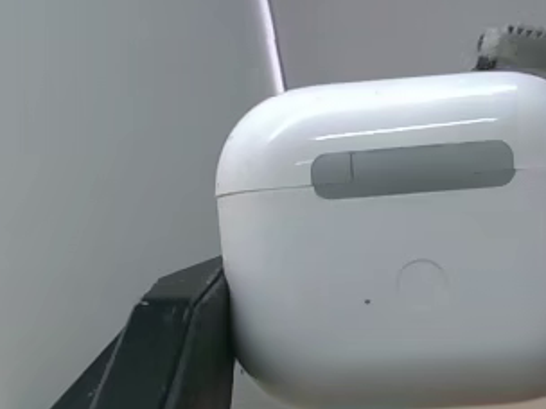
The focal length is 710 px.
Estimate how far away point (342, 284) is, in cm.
8.6
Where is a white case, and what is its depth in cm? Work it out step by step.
Position in the image: (419, 241)
Opposite edges: (402, 80), (428, 407)
Span in the image = √((428 - 402)² + (407 - 80)²) = 328 px
Real span ≈ 4.1 cm
Depth = focal length × real span / span in the image = 710 × 4.1 / 328 = 8.9 cm
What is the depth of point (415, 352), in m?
0.086
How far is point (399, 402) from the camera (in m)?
0.088
